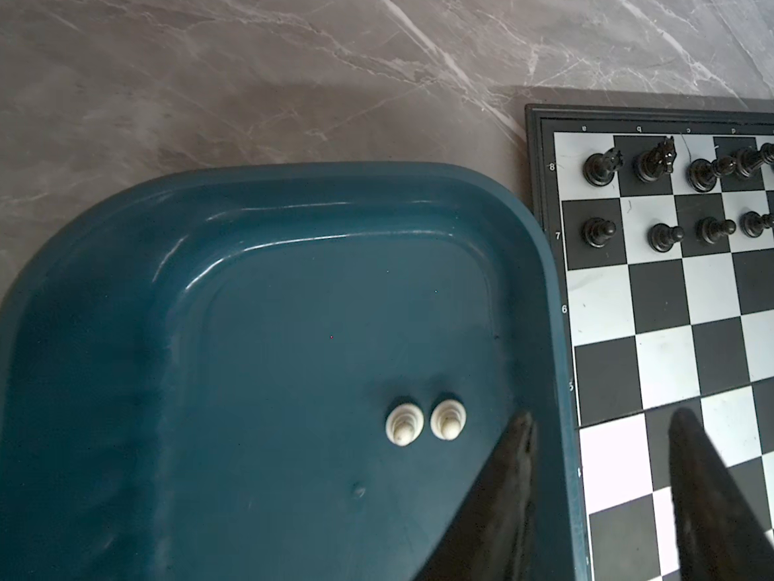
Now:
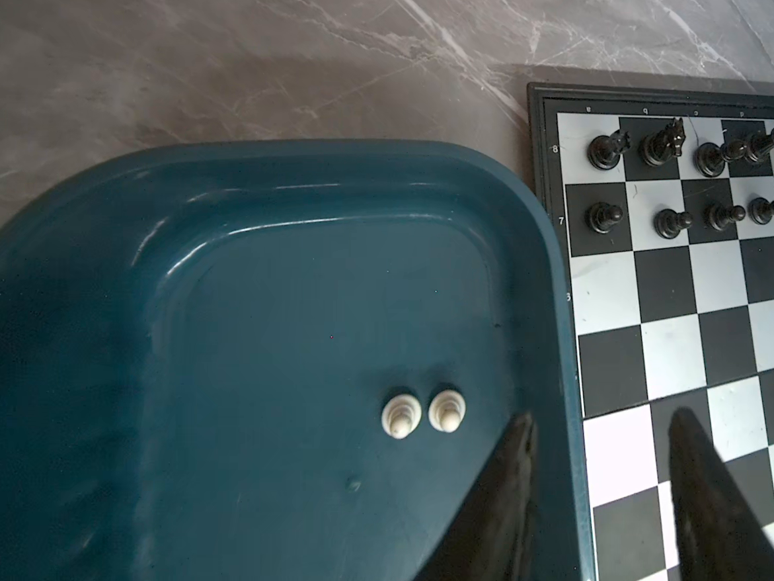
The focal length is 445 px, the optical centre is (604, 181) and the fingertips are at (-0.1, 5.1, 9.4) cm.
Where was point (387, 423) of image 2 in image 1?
[390, 431]
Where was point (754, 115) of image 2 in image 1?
[745, 131]
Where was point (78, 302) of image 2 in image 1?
[105, 316]
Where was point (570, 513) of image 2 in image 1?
[563, 517]
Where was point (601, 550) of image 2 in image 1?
[597, 555]
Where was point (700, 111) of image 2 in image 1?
[692, 128]
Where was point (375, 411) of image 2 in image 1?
[380, 420]
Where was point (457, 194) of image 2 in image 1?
[457, 211]
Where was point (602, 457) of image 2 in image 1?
[597, 465]
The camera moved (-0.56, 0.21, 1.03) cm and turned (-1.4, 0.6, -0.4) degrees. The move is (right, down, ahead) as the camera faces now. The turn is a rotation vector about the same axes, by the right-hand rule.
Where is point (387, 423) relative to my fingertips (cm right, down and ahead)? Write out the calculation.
In image 1: (390, 431)
Lens distortion: small
Without the rotation = (390, 431) rotated by (1.4, -0.6, 0.4) degrees = (385, 417)
Parallax in y = 417 - 423 = -6 px, too small to triangulate
Estimated depth ≈ 19.1 cm
Right of the camera ≈ -9.3 cm
Down from the camera ≈ 9.7 cm
From the fingertips = (right, down, depth) - fingertips = (-9.3, 9.7, 19.1) - (-0.1, 5.1, 9.4) = (-9.2, 4.6, 9.7) cm
Would closing now pinch that exact spot? no
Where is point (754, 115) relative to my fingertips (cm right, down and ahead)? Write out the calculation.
In image 1: (745, 131)
Lens distortion: small
Without the rotation = (745, 131) rotated by (1.4, -0.6, 0.4) degrees = (741, 121)
Parallax in x = 741 - 754 = -13 px
Pixels from centre = 741 - 604 = 137 px
Depth = (focal length · move right - pixels from centre · move ahead) / parallax = (445 · (-0.56) - 137 · 1.03) / (-13) = (-249.2 - 141.11) / (-13) = -390.31 / (-13) = 30.0 cm
Right of the camera ≈ 10.1 cm
Down from the camera ≈ -4.2 cm
From the fingertips = (right, down, depth) - fingertips = (10.1, -4.2, 30.0) - (-0.1, 5.1, 9.4) = (10.2, -9.3, 20.6) cm
Would closing now pinch that exact spot? no
